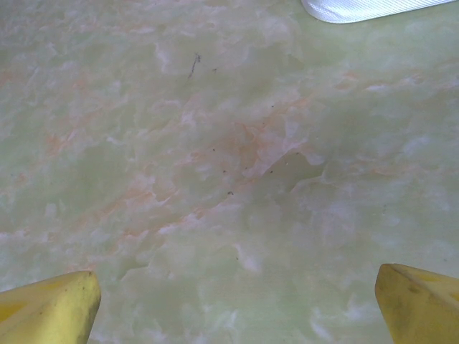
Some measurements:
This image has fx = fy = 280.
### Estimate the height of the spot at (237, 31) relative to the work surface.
0.0 cm

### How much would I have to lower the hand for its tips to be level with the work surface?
11.9 cm

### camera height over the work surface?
21.6 cm

